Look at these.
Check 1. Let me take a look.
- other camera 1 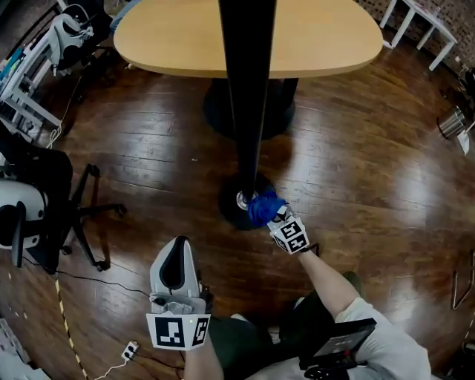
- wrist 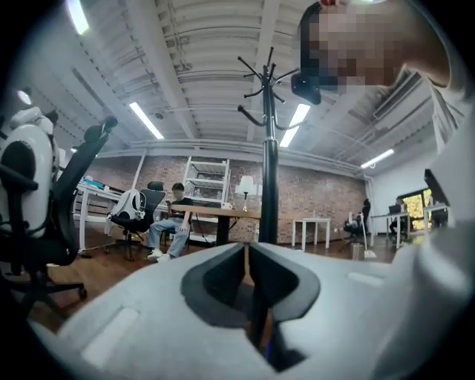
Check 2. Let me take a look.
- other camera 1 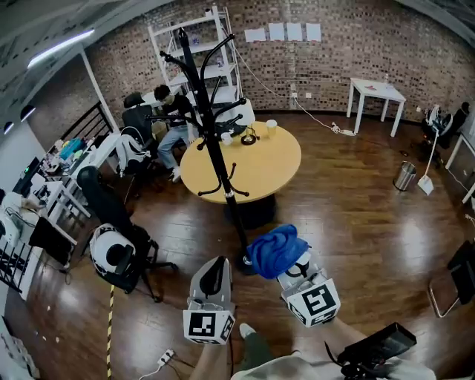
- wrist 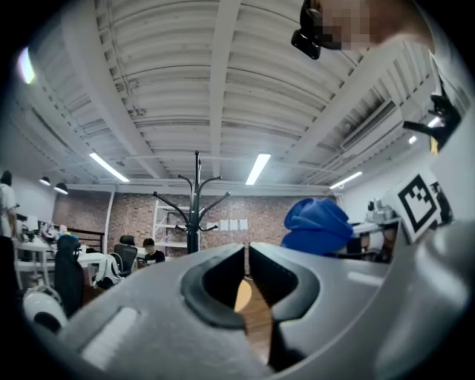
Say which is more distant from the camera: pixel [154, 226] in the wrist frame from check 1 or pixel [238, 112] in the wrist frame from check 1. Comparing pixel [238, 112] in the wrist frame from check 1 and pixel [154, 226] in the wrist frame from check 1, the more distant object is pixel [238, 112] in the wrist frame from check 1.
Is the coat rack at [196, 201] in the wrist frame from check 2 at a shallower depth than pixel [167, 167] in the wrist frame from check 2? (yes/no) Yes.
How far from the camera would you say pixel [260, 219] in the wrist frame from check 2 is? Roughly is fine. From where the picture was taken, pixel [260, 219] in the wrist frame from check 2 is about 3.0 m away.
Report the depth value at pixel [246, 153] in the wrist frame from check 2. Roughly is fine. Pixel [246, 153] in the wrist frame from check 2 is at a depth of 2.3 m.
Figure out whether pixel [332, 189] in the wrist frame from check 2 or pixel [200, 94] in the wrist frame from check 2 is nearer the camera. Looking at pixel [200, 94] in the wrist frame from check 2 and pixel [332, 189] in the wrist frame from check 2, what sits nearer the lens is pixel [200, 94] in the wrist frame from check 2.
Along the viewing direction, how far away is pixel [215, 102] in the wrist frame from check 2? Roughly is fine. Along the camera's viewing axis, pixel [215, 102] in the wrist frame from check 2 is 1.0 m out.
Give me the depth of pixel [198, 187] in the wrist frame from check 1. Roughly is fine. The depth of pixel [198, 187] in the wrist frame from check 1 is 2.7 m.
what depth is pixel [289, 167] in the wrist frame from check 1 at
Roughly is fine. The photo places pixel [289, 167] in the wrist frame from check 1 at a depth of 3.0 m.
